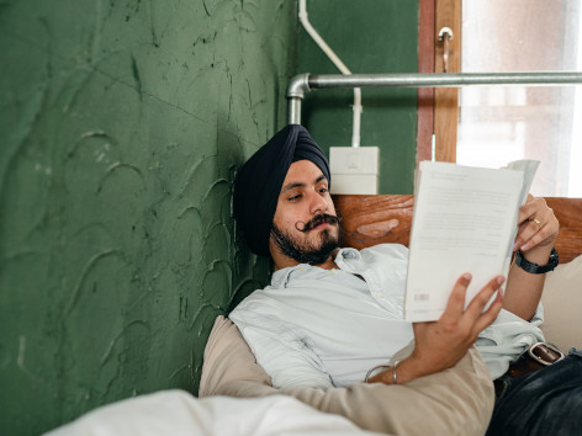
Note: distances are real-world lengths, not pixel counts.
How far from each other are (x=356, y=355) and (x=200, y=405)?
56 cm

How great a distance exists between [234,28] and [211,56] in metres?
0.19

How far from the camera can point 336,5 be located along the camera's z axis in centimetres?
194

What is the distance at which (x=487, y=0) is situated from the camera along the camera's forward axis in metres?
1.92

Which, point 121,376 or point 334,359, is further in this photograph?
point 334,359

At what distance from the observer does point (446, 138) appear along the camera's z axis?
6.13ft

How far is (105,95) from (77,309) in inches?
12.3

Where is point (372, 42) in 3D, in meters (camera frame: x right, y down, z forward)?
(0.32, -0.68, 1.91)

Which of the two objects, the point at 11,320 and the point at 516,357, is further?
the point at 516,357

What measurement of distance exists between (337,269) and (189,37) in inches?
27.2

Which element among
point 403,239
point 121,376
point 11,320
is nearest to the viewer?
point 11,320

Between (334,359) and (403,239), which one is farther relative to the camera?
(403,239)

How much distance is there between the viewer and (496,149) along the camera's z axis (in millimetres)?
1920

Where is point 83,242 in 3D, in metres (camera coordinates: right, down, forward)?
(-0.29, 0.03, 0.69)

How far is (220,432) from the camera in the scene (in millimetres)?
538

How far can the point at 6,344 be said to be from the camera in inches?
22.2

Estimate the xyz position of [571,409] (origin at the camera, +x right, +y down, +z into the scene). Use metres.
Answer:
(0.48, 0.33, 0.84)

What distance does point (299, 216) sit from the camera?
1341 mm

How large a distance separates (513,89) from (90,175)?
1.72m

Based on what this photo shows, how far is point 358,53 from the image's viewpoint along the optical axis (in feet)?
6.31

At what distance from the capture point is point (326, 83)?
165 centimetres

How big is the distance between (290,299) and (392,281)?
0.26 m

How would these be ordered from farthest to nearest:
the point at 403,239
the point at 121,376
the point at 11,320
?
the point at 403,239
the point at 121,376
the point at 11,320
